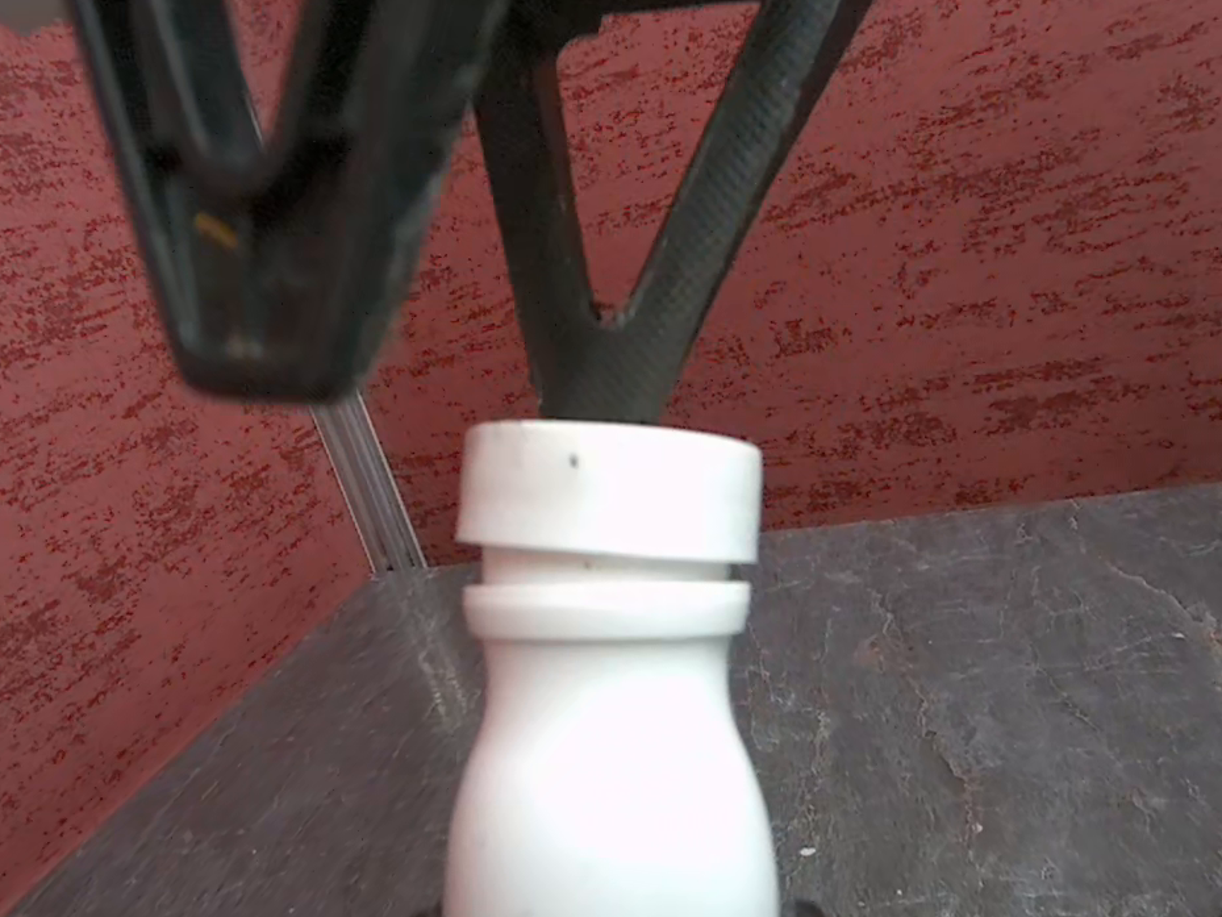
Q1. what length is the lid
Round it.
A1. 1 inch.

Q2. In this picture, how far from the camera is the lid? Round it.
A2. 3 inches.

Q3. what depth is the white bottle at
Round it.
A3. 3 inches.

